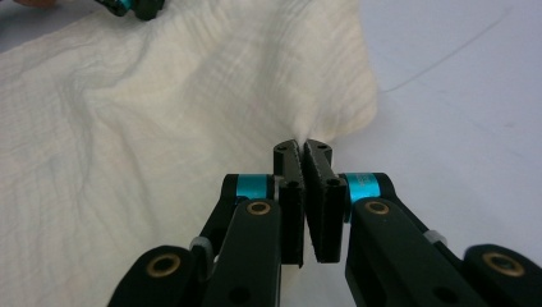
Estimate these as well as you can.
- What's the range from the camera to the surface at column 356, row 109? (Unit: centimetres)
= 15.8
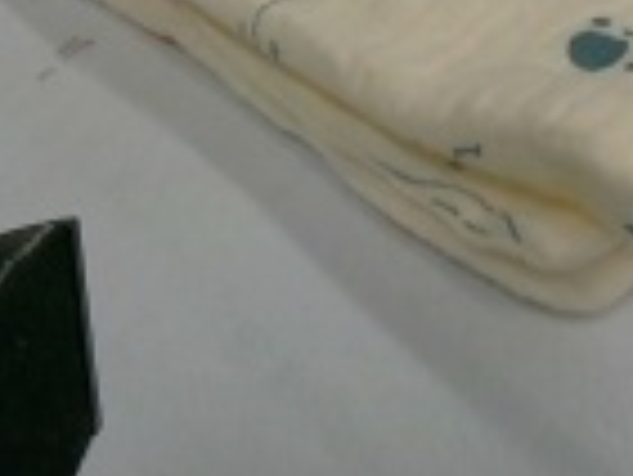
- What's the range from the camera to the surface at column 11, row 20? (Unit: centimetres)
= 24.3
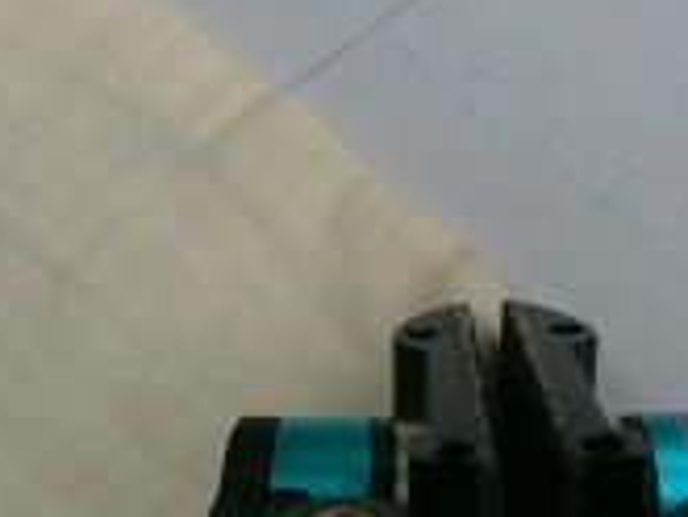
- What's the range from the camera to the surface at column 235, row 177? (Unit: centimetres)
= 13.3
